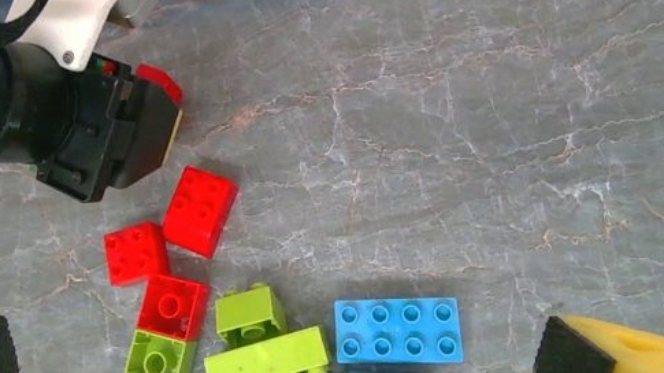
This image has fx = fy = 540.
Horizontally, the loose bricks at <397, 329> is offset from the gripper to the right.
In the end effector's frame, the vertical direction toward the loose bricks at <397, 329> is down.
